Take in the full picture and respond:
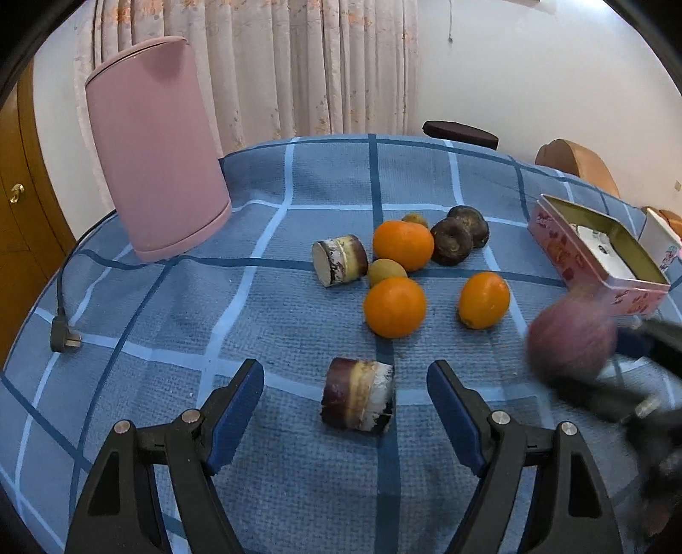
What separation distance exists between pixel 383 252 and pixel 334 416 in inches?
4.77

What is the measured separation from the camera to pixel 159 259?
22.7cm

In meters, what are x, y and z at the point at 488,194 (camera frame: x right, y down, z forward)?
(0.187, -0.128, 0.283)

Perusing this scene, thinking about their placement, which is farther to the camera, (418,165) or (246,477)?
(418,165)

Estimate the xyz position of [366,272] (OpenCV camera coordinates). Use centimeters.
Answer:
(1.6, -1.5, 18.7)

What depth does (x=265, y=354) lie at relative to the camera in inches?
5.90

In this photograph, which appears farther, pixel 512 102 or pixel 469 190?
pixel 512 102

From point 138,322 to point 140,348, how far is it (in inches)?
1.15

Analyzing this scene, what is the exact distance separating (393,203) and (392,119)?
6.550ft

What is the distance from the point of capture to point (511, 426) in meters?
0.06

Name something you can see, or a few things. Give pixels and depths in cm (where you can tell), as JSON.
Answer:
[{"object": "tall pink canister", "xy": [158, 144], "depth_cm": 16.3}, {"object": "turnip", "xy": [571, 337]}]

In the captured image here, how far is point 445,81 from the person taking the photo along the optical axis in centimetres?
167.1

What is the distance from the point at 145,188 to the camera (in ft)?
0.59

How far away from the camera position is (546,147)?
1218 mm

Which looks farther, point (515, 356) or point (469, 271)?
point (469, 271)

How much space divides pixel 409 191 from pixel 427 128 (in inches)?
73.09

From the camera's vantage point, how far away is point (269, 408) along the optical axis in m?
0.13

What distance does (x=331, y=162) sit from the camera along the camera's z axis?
29.1 centimetres
